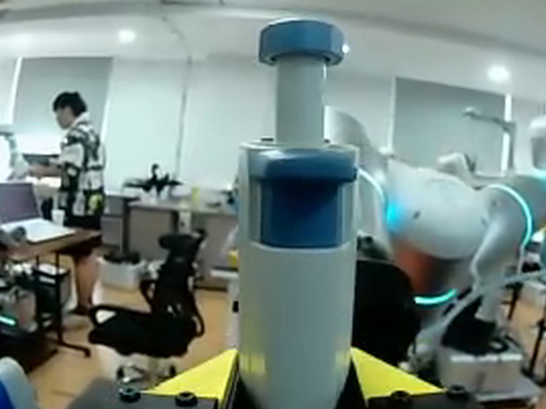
distance from the surface at (522, 86) to the surface at (496, 375) is roughly 4.08 meters
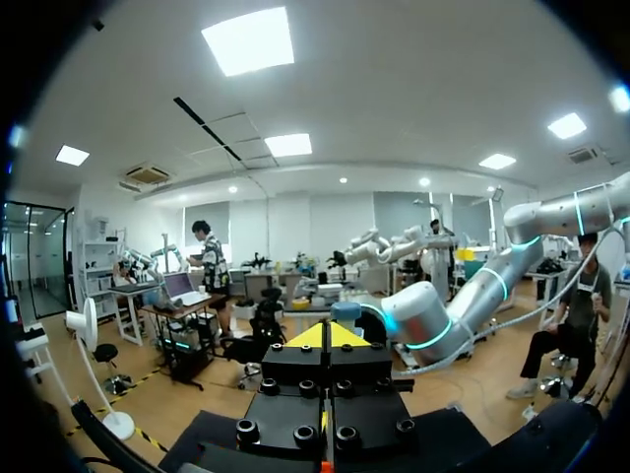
distance from the surface at (296, 236) to the surface at (348, 166) is roughly 2.17 meters
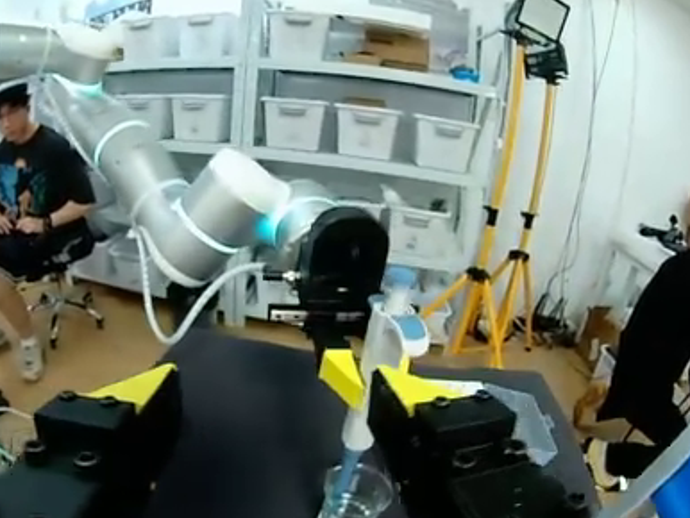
distance from the surface at (331, 363) to the surface at (288, 158) is roughly 1.48 meters
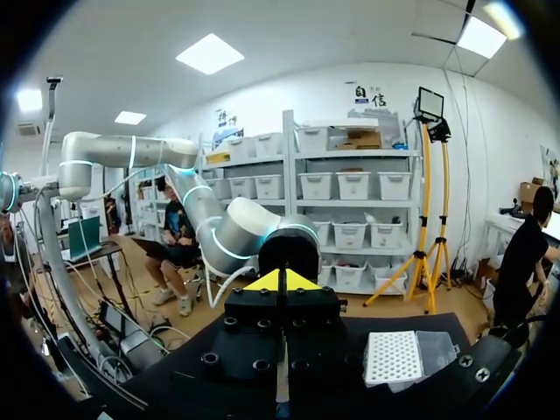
distance from the surface at (271, 80) to the surface at (361, 330) is roughly 2.71 meters
